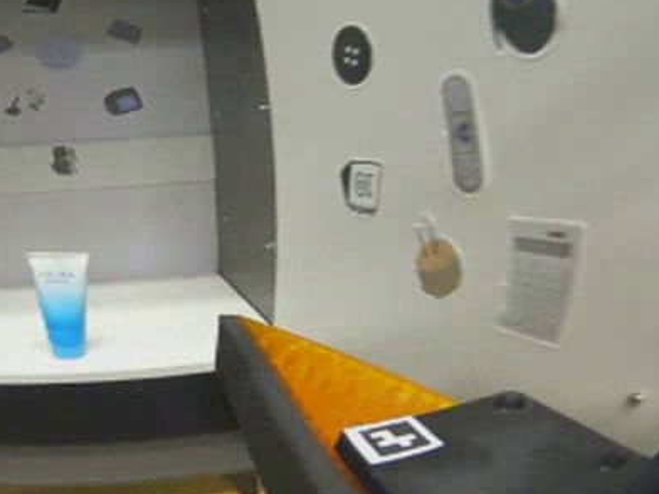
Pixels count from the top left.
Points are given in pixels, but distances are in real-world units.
* **measured distance pixel (316, 481) to pixel (416, 446):** 2 cm
* **depth of pixel (316, 481):** 9 cm
* **range to pixel (426, 434):** 10 cm
* **measured distance pixel (453, 429) to pixel (89, 244):** 64 cm
* **farther of pixel (89, 244) and pixel (300, 441):** pixel (89, 244)
